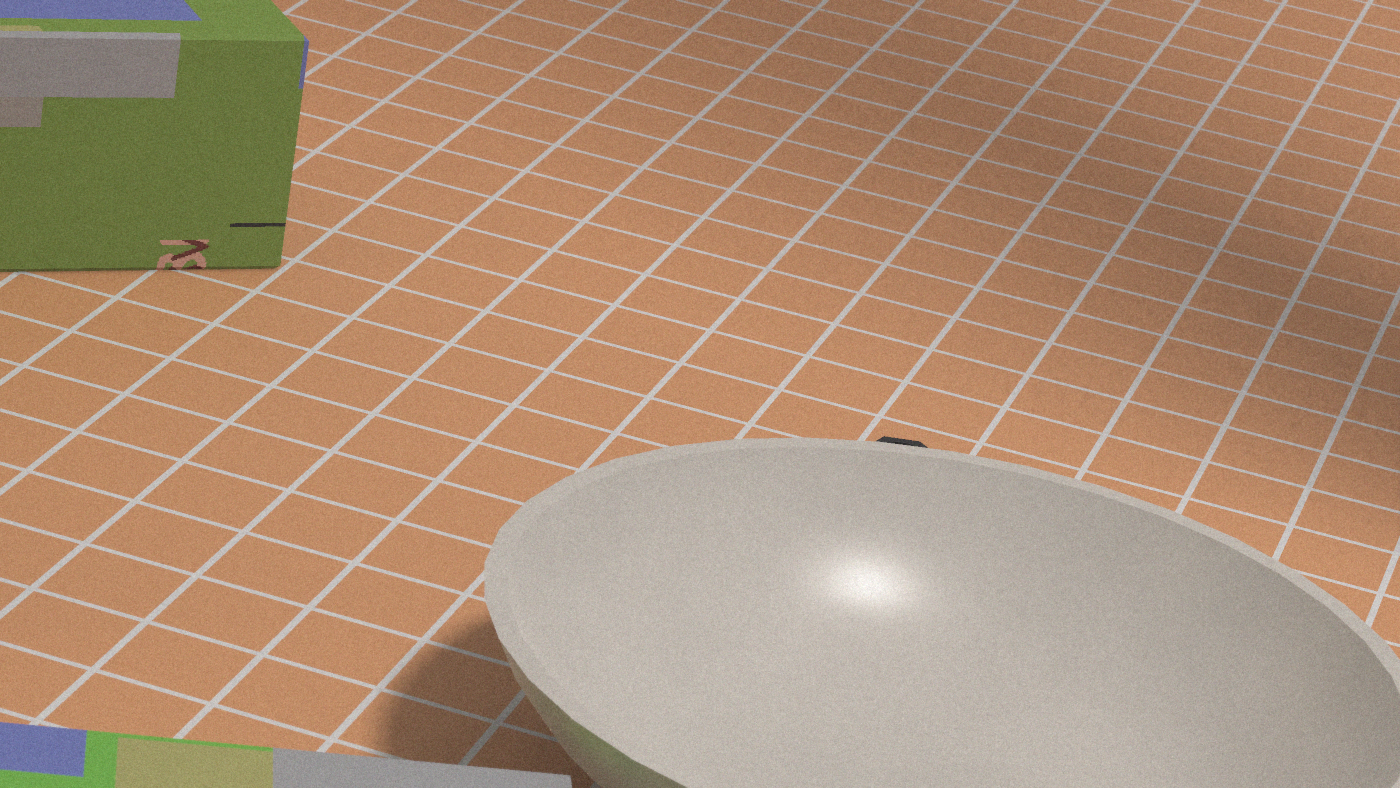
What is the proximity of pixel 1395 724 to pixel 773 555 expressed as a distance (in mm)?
90

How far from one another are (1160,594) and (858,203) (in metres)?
0.193

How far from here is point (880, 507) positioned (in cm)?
57.4

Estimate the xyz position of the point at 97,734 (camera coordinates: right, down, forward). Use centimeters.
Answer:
(-6.9, 3.9, 47.8)

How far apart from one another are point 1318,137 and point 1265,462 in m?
0.173

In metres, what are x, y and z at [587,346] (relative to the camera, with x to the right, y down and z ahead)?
(-0.018, -0.007, 0.664)

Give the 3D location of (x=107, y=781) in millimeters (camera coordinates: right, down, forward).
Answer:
(-66, 43, 469)

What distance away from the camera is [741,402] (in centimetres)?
65.3

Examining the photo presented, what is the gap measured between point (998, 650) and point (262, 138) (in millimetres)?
163

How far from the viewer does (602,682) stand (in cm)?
53.4

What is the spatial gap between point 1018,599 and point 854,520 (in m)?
0.025

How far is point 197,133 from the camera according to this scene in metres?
0.657

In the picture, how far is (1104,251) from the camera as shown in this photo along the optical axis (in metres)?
0.743

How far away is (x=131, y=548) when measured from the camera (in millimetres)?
572

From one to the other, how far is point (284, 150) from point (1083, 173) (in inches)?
7.07

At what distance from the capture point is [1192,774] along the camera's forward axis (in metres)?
0.545

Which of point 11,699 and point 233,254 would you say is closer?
point 11,699

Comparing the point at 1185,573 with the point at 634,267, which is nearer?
the point at 1185,573

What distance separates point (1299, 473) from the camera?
26.09 inches

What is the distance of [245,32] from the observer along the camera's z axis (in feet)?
2.148

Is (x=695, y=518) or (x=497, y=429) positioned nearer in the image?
(x=695, y=518)

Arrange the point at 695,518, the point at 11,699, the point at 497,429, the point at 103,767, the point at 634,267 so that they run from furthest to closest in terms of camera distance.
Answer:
the point at 634,267, the point at 497,429, the point at 695,518, the point at 11,699, the point at 103,767

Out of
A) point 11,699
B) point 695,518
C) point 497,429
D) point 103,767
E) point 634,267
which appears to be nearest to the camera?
point 103,767
